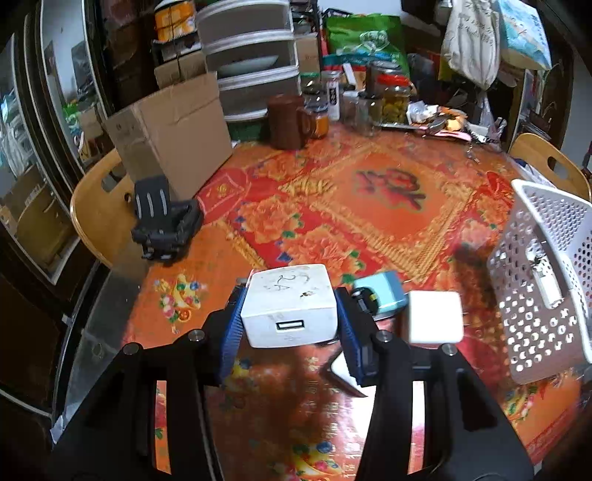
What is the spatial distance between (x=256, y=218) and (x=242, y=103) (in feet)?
1.211

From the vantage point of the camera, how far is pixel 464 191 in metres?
0.354

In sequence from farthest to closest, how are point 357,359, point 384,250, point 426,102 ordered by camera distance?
1. point 426,102
2. point 384,250
3. point 357,359

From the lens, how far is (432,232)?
11.66 inches

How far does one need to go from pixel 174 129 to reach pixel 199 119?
7.2 cm

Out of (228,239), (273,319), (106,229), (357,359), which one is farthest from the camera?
(106,229)

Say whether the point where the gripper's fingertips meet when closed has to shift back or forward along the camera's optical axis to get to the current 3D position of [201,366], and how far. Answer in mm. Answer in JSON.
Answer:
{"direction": "back", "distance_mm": 67}

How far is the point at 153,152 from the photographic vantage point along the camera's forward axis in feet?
0.991

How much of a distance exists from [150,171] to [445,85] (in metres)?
1.316

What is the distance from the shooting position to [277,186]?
1.347 ft

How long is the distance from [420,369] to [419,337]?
136mm

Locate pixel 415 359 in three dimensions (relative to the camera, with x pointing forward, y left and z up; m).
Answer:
(0.064, -0.046, -0.046)

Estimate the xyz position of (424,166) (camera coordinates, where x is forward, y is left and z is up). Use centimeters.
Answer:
(42.2, -29.5, 14.9)

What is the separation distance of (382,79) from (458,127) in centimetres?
28.4

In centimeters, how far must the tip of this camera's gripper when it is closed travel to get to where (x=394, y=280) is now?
13.9

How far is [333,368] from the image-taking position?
0.164 meters

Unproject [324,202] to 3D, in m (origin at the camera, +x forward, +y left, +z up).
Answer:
(0.366, -0.055, 0.050)

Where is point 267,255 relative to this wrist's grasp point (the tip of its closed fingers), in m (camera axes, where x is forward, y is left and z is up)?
(0.173, 0.030, 0.006)

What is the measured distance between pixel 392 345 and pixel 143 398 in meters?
0.088

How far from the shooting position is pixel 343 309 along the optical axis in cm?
9.6

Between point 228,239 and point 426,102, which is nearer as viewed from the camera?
point 228,239

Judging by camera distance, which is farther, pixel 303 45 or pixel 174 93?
pixel 303 45

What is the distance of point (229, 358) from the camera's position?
0.075 meters

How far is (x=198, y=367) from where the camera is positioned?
62mm

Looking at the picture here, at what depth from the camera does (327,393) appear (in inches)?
6.95

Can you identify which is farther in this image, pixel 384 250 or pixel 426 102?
pixel 426 102

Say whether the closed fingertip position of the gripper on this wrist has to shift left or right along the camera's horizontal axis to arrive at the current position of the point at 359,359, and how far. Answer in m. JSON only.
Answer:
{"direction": "right", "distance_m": 0.024}
